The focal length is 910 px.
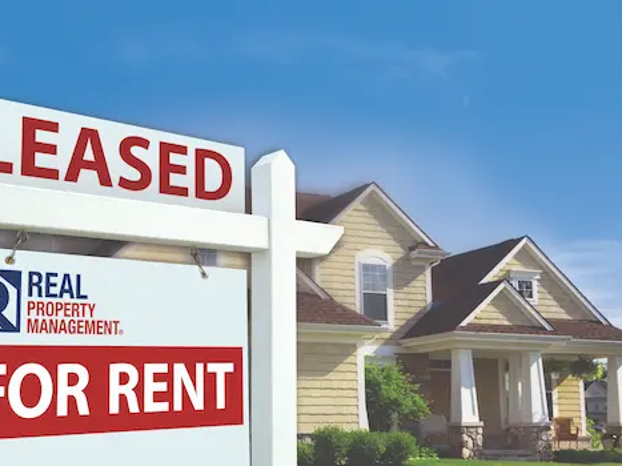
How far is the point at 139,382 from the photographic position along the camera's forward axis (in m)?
3.85

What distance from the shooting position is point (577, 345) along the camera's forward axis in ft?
92.2

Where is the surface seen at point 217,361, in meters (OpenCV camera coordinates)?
(-0.42, 0.58, 4.11)

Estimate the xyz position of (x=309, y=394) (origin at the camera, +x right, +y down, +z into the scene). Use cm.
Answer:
(-3, 363, 2042)

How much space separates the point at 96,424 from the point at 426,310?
2408 cm

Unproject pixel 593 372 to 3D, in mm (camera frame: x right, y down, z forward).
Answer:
(8877, 4377, 28778)

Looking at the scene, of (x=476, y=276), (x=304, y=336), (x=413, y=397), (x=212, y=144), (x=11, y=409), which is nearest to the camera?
(x=11, y=409)

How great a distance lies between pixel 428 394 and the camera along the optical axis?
26718 mm

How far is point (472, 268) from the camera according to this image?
3028 centimetres

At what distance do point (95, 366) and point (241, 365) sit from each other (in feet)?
2.39

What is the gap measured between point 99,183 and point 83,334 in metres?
0.69

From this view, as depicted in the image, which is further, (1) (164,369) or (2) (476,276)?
(2) (476,276)

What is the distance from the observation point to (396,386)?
78.9 feet

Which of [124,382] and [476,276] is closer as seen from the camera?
[124,382]

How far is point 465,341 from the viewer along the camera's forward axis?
976 inches

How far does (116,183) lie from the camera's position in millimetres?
4041

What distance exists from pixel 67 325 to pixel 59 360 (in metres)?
0.15

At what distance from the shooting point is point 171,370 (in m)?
3.95

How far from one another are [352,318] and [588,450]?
9456mm

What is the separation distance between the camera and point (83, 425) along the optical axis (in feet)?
12.2

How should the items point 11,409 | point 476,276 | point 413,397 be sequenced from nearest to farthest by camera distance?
point 11,409
point 413,397
point 476,276

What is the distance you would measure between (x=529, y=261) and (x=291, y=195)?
87.2ft

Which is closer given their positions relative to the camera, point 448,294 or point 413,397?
point 413,397
